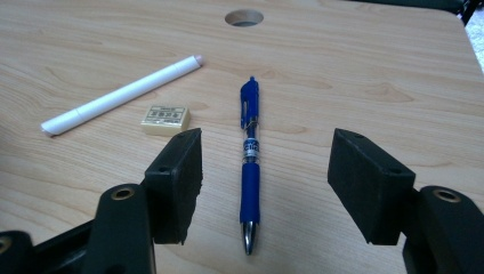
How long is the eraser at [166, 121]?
approximately 3.4 cm

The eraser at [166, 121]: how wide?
approximately 2.3 cm

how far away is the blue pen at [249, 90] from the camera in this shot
approximately 20.8 cm

